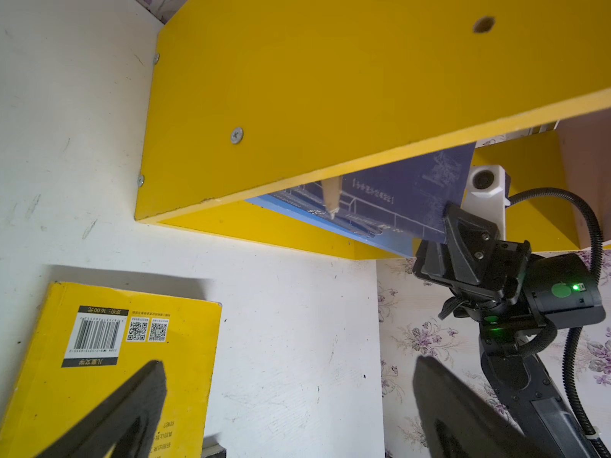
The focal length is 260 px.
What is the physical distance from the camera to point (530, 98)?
0.285ft

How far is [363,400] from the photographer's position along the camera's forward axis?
0.62m

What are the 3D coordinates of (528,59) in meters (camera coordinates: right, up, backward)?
(0.074, 0.053, -0.089)

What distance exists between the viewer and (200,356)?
0.25 meters

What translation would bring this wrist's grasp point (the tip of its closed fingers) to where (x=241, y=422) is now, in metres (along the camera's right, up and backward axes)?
(-0.074, -0.175, -0.223)

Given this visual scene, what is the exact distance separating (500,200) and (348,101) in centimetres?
27.2

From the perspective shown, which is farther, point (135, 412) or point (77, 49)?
point (77, 49)

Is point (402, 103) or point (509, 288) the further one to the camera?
point (509, 288)

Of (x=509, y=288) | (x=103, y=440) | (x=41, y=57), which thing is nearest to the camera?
(x=103, y=440)

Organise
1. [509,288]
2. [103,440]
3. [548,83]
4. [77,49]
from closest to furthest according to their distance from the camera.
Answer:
1. [103,440]
2. [548,83]
3. [77,49]
4. [509,288]

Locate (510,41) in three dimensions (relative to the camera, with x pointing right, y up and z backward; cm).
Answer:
(7.1, 6.1, -9.2)

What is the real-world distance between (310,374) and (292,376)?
0.05 meters

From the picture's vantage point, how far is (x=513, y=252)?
10.78 inches

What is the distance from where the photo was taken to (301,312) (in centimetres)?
44.9

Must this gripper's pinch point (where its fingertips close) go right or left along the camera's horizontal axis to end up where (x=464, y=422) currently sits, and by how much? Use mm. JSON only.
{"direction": "right", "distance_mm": 48}

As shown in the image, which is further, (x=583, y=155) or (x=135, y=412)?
(x=583, y=155)

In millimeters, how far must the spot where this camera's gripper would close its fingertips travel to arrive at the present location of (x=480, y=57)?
128

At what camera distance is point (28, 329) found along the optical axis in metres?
0.17

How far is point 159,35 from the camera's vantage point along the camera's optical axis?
27.2 centimetres

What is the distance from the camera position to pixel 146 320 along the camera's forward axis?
0.22 meters

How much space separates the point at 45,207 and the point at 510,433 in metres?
0.28

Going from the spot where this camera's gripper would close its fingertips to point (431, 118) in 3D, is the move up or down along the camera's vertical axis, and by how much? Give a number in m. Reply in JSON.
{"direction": "up", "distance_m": 0.090}

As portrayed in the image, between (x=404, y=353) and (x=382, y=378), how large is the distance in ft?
0.35

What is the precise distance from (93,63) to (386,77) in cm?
25.9

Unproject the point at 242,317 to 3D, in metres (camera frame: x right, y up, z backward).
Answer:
(-0.084, -0.109, -0.335)

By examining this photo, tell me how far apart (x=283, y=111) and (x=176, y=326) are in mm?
208

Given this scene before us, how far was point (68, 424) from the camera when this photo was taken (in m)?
0.17
